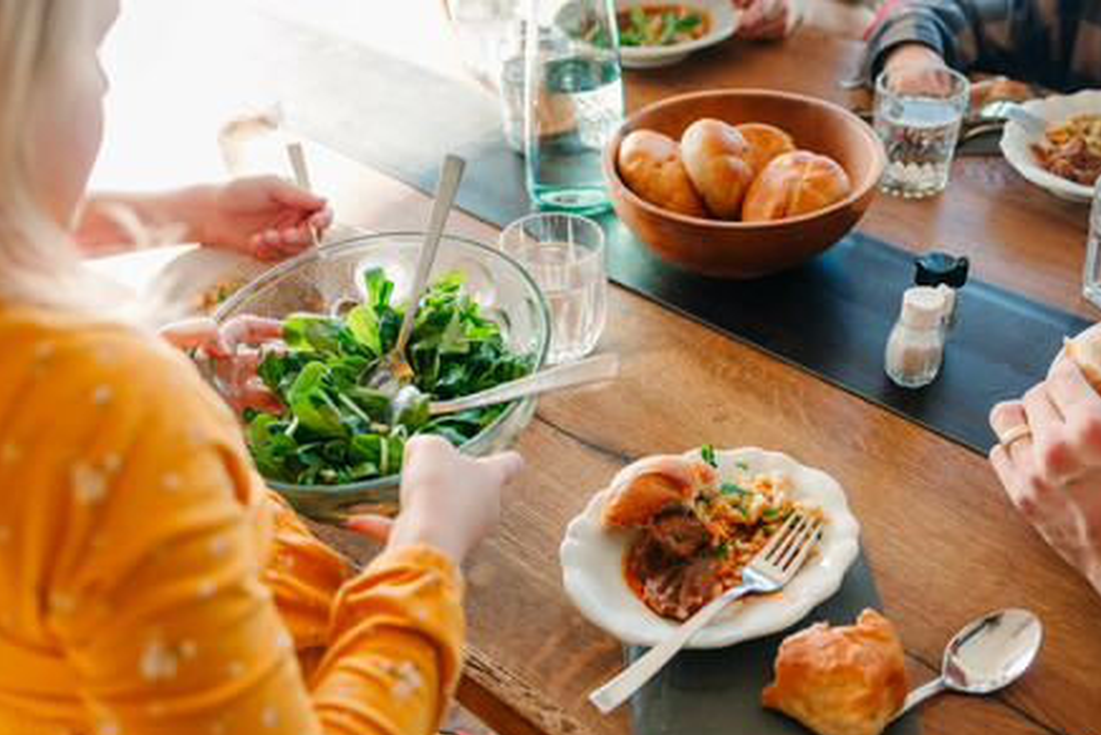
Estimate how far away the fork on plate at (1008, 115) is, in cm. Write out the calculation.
Edges: (970, 112), (1047, 126)
Actual span ≈ 12.6 cm
Span in the image = √((1047 - 970)² + (126 - 112)²) = 78 px
Focal length ≈ 930 px
Distance from the camera = focal length × actual span / span in the image = 930 × 12.6 / 78 = 150.2 cm
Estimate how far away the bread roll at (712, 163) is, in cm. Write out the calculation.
Edges: (708, 117), (729, 220)
Actual span ≈ 13.5 cm
Span in the image = √((729 - 708)² + (220 - 117)²) = 105 px
Distance from the camera = focal length × actual span / span in the image = 930 × 13.5 / 105 = 119.6 cm
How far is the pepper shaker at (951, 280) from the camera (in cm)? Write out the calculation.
Edges: (948, 253), (948, 337)
Actual span ≈ 9.9 cm
Span in the image = 337 - 253 = 84 px
Distance from the camera = focal length × actual span / span in the image = 930 × 9.9 / 84 = 109.6 cm
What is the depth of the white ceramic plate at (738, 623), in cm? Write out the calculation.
Edges: (570, 603), (849, 506)
Actual span ≈ 26.1 cm
Span in the image = √((849 - 570)² + (603 - 506)²) = 295 px
Distance from the camera = focal length × actual span / span in the image = 930 × 26.1 / 295 = 82.3 cm
